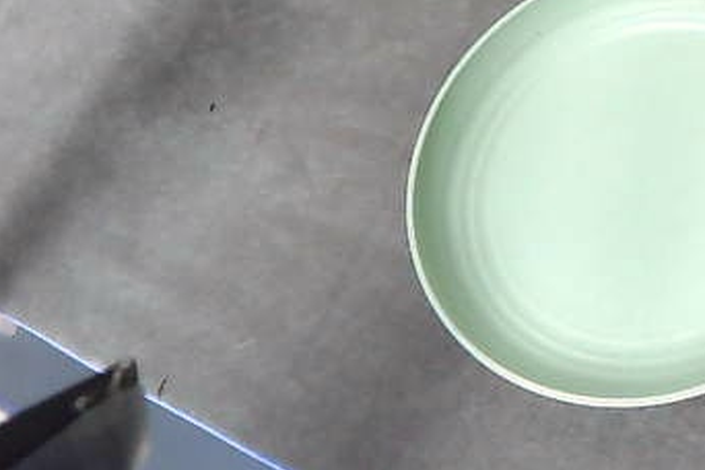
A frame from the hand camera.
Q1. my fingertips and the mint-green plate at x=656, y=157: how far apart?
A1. 26.8 centimetres

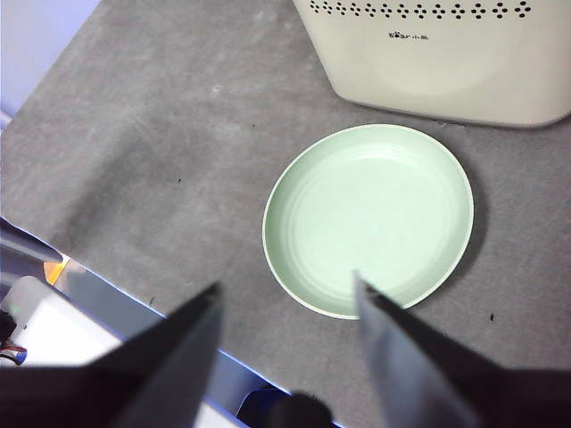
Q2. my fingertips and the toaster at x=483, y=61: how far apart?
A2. 26.5 centimetres

